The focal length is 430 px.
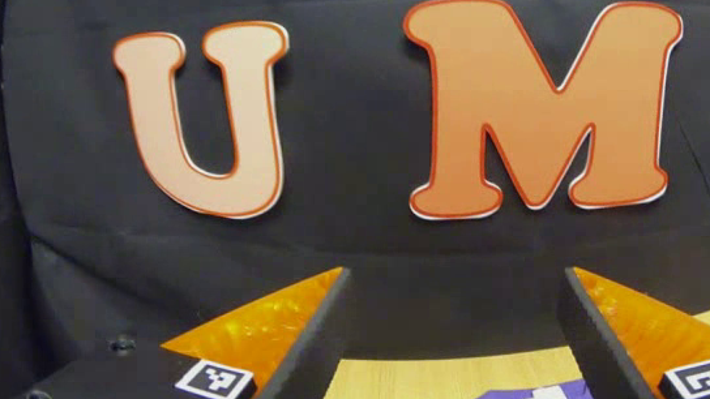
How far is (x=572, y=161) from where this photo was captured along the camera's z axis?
1.629 feet

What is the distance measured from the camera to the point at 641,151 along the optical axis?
47.3cm

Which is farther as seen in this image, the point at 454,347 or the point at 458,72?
the point at 454,347

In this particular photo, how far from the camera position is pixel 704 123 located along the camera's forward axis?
0.439 meters

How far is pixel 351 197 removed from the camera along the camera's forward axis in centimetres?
57.5

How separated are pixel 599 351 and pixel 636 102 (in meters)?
0.493

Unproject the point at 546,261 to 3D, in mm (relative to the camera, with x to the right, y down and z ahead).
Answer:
(282, 119, 587)

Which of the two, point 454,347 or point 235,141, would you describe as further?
point 454,347

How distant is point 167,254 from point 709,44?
94.0cm

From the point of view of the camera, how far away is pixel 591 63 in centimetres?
43.1

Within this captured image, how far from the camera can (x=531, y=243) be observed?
1.877 feet

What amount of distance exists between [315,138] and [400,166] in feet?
0.389

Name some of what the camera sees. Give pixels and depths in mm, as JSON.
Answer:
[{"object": "small white tag", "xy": [544, 398], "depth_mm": 612}]

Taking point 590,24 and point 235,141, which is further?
point 235,141

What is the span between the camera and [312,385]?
4.40 inches

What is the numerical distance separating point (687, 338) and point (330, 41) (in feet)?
1.632

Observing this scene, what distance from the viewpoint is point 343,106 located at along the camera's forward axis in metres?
0.517

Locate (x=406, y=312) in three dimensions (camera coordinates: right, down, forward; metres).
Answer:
(0.075, 0.213, 0.666)
